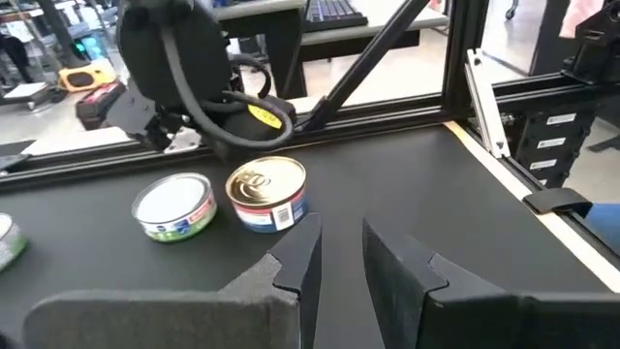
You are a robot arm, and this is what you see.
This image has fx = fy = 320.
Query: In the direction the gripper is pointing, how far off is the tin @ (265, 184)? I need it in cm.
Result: 21.2 centimeters.
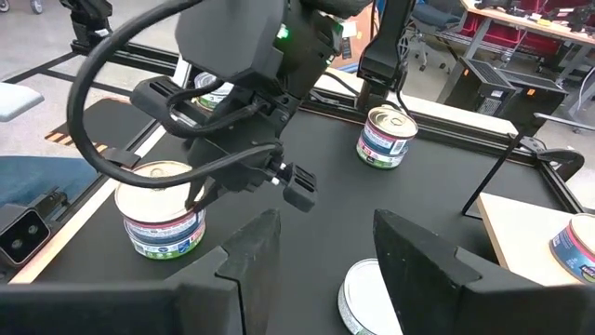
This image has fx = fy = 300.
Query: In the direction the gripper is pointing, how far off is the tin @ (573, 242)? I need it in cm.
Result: 20.9 centimeters.
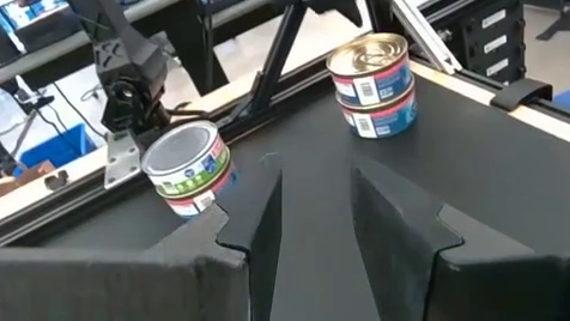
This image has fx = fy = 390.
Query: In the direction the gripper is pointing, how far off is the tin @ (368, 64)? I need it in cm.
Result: 29.0 centimeters.
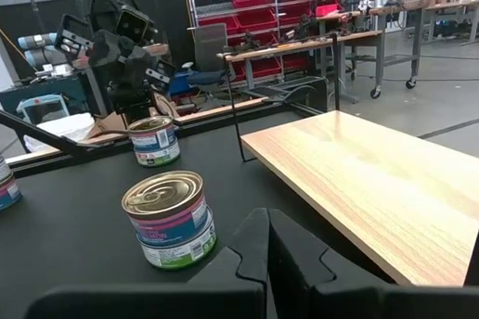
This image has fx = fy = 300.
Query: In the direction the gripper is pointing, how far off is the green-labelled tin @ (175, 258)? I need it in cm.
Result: 15.9 centimeters.
